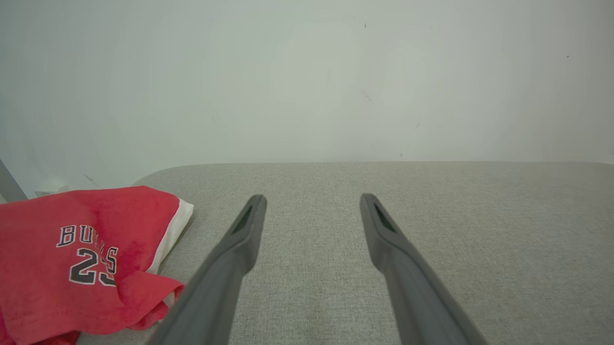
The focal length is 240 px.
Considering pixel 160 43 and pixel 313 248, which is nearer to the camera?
pixel 313 248

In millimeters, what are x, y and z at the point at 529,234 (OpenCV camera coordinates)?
(259, 59, 269)

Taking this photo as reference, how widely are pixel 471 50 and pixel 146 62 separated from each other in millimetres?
850

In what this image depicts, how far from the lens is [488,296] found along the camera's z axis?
20.7 cm

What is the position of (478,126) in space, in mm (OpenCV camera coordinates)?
(507, -173, 698)

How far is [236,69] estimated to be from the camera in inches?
24.14

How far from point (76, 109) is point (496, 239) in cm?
101.9

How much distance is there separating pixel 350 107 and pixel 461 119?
33.3 centimetres

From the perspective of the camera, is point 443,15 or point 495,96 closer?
point 443,15

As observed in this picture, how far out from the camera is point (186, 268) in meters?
0.238

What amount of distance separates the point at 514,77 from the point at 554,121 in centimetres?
22.2

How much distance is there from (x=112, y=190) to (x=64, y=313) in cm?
14.8

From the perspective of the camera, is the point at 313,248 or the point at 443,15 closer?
the point at 313,248

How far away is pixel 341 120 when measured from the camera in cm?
68.5

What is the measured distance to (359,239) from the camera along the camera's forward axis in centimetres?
26.3

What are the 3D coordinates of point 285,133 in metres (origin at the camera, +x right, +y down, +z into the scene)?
(-0.073, -0.149, 0.704)

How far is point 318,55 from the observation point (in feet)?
1.967

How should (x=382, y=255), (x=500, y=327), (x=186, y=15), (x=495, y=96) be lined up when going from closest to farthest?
(x=382, y=255), (x=500, y=327), (x=186, y=15), (x=495, y=96)

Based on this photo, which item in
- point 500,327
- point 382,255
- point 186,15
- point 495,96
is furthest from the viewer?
point 495,96

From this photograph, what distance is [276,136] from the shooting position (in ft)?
2.317

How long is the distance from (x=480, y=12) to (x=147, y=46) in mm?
838

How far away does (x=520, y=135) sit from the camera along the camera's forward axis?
0.715 m

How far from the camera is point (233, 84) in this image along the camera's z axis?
63.1 cm
